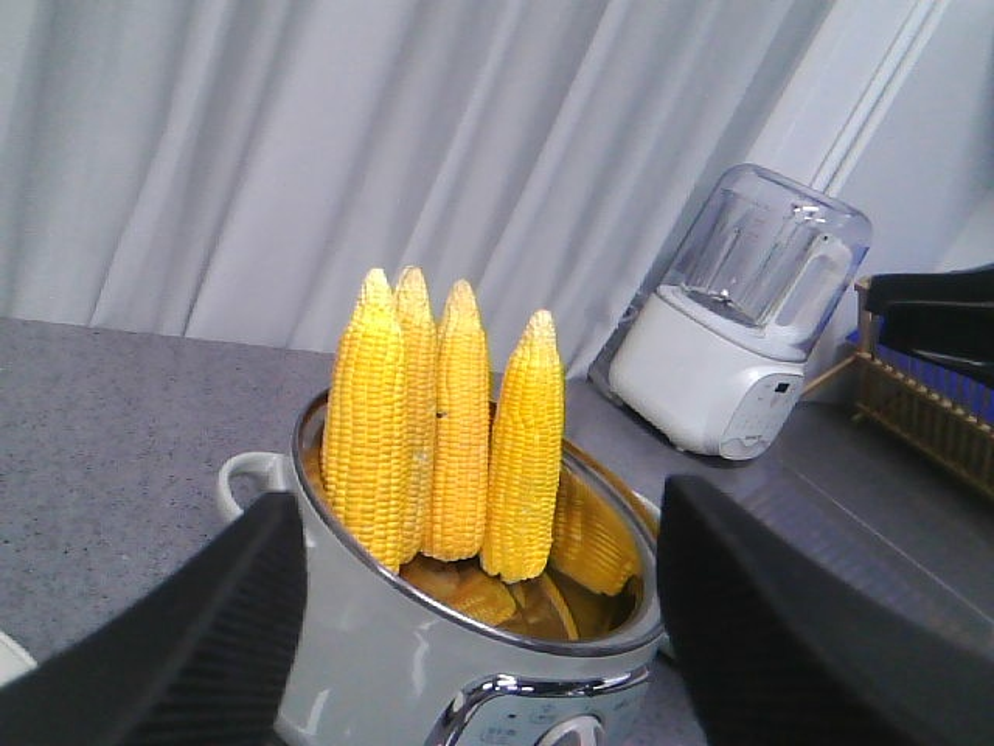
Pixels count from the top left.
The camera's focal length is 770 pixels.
After flipping this image so left swaps with right, is the white blender on the right or left?
left

To get rid of the white blender with a single half-width crop, which side should I cut away, left or right?
right

